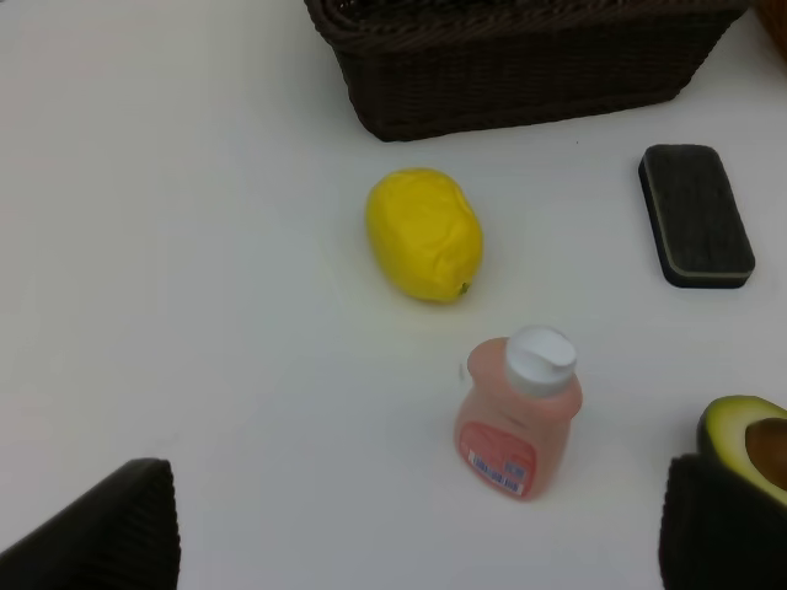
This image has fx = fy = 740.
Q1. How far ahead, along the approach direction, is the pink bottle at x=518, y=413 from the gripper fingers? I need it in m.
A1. In the pointing direction, the distance still to close between the jaws and the pink bottle at x=518, y=413 is 0.183m.

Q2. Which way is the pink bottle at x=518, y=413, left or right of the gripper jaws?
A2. With the gripper as reference, the pink bottle at x=518, y=413 sits to the right.

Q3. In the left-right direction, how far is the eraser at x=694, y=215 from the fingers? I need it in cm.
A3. The side-to-side move that centers the gripper on the eraser at x=694, y=215 is 17.9cm right.

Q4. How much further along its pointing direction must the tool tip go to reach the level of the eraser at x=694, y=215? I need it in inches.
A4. The forward distance from the fingertips along the tool axis to the eraser at x=694, y=215 is 13.4in.

